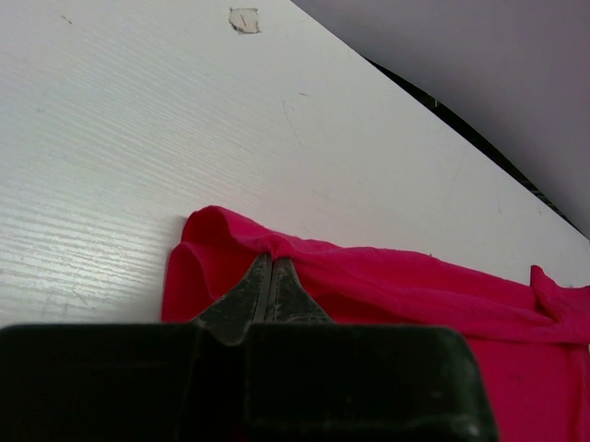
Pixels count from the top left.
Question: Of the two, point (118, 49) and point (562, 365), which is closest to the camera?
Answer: Going with point (118, 49).

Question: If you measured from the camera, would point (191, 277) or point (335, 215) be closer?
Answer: Closer: point (191, 277)

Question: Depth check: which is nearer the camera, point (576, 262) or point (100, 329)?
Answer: Looks like point (100, 329).

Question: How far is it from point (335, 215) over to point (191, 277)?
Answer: Approximately 5.1 in.

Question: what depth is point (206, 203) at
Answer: Around 8.9 in.

